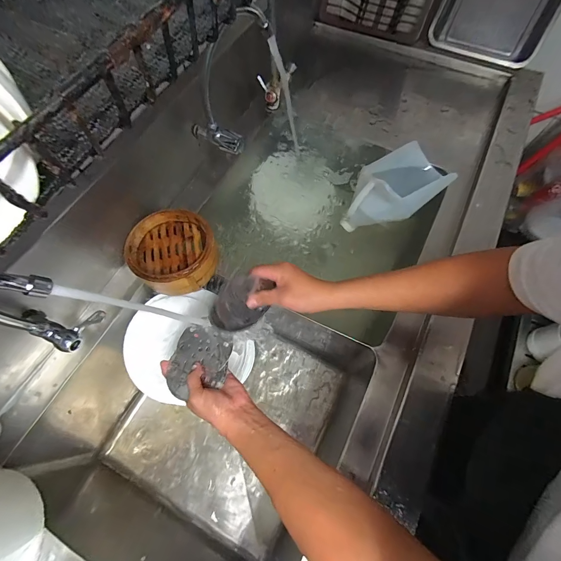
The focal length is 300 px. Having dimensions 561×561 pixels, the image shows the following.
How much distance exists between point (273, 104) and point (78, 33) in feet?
2.160

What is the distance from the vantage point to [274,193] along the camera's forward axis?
2.264 feet

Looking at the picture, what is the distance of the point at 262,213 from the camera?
2.200 feet

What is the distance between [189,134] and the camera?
65.9 centimetres

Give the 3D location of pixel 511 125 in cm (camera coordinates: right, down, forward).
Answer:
(57.7, -38.7, 73.8)

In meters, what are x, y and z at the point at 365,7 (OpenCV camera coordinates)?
(0.273, -0.880, 0.953)

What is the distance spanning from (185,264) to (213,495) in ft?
1.836

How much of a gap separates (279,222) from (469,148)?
56.9cm

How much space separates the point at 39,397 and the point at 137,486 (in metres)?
0.345

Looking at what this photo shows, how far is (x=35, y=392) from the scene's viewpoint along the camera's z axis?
53.4 cm

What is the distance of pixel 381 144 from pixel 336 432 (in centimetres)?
74.8

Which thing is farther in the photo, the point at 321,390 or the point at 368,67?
the point at 368,67

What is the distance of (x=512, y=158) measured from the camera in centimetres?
68.6

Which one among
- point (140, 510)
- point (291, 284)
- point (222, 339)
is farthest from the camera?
point (140, 510)

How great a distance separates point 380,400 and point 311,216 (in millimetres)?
492

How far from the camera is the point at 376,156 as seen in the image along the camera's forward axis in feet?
2.420

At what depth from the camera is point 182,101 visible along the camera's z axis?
59.6 cm

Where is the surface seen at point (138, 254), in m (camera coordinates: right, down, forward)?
(-0.286, -0.052, 0.596)

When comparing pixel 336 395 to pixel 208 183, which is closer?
pixel 208 183

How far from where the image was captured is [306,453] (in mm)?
377

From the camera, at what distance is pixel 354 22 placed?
922 mm

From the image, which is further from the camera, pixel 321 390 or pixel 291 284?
pixel 321 390

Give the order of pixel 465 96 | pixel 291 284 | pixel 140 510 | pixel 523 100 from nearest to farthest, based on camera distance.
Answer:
pixel 291 284 < pixel 140 510 < pixel 523 100 < pixel 465 96
